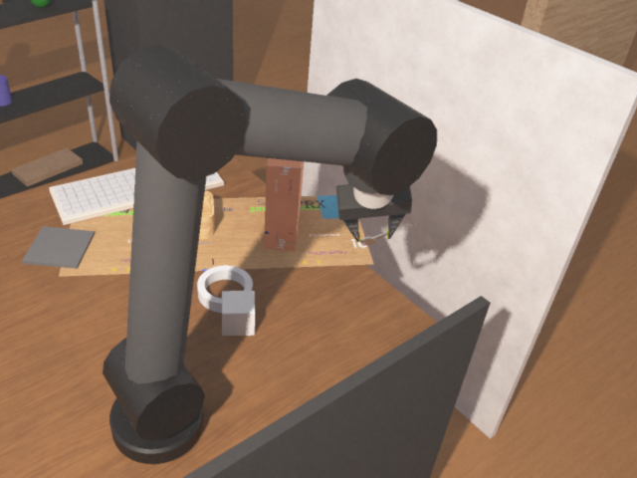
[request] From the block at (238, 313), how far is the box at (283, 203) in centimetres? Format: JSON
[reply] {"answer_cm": 25.0}
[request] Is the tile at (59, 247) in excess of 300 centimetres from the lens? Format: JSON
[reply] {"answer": false}
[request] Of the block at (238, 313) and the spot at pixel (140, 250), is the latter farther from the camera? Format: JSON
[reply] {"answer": false}
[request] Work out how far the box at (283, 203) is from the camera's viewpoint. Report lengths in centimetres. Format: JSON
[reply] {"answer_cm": 123.5}
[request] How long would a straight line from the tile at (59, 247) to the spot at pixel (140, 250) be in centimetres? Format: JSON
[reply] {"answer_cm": 58.8}
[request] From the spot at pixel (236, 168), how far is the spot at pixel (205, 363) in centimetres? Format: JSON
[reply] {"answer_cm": 58.8}
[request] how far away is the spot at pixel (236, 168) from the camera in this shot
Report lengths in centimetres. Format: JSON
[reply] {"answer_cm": 152.5}
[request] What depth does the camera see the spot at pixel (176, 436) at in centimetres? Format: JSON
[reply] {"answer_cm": 91.9}
